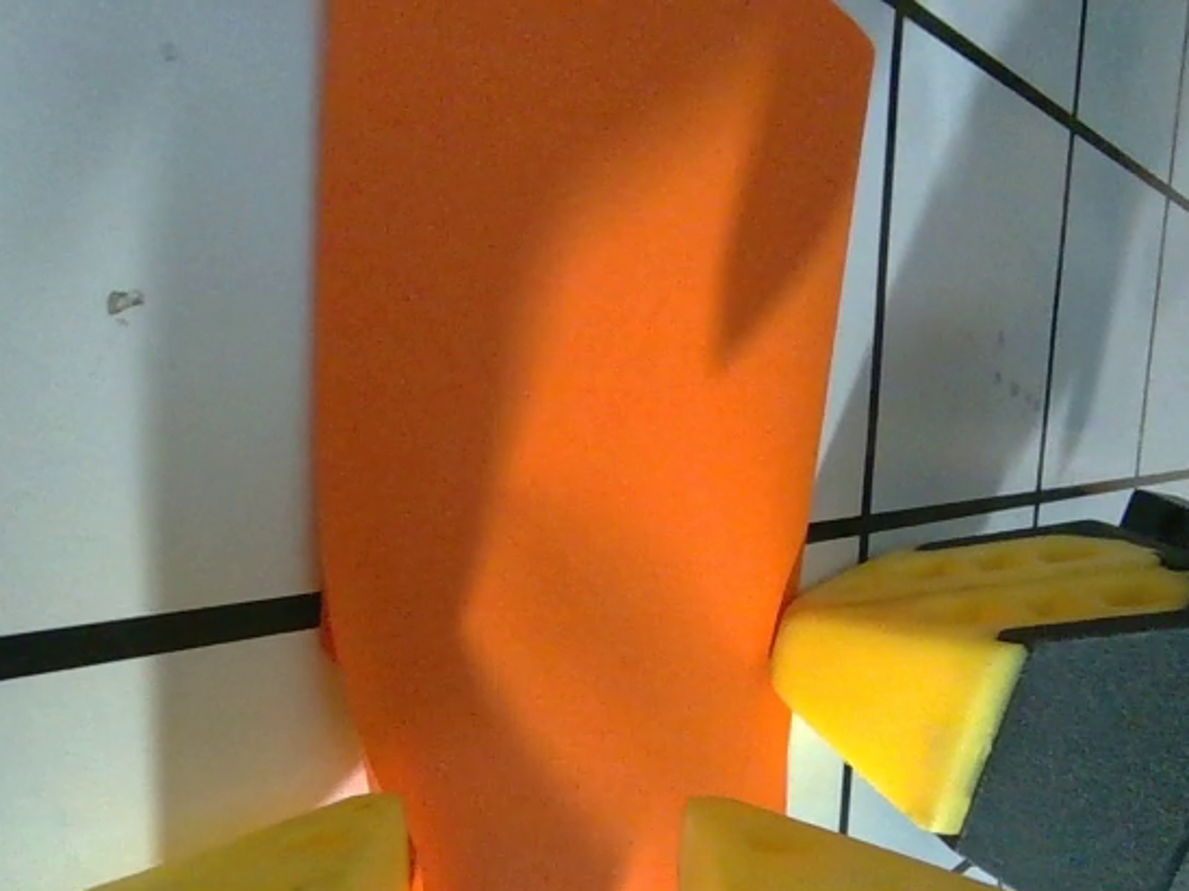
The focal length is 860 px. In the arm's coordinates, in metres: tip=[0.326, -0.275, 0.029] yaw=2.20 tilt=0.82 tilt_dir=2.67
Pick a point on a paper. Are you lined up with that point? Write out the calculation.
Paper: at (573, 434)
Going straight down, the gripper lands at: (438, 786)
Offset right in the image: about 0.022 m
Offset up in the image: about 0.044 m
Image right, in the arm's axes = (cos(yaw), sin(yaw)) = (cos(2.20), sin(2.20)) = (-0.589, 0.808)
Image up, in the arm's axes = (-sin(yaw), cos(yaw)) = (-0.808, -0.589)
Move = offset right * image right + offset up * image up = 0.022 * (-0.589, 0.808) + 0.044 * (-0.808, -0.589) = (-0.049, -0.008) m
Goal = tip + move = (0.326, -0.275) + (-0.049, -0.008) = (0.277, -0.283) m
Length of the move = sqrt((-0.049)^2 + (-0.008)^2) = 0.050 m
Lined up (within 0.02 m)? 0.050 >= 0.02, so no
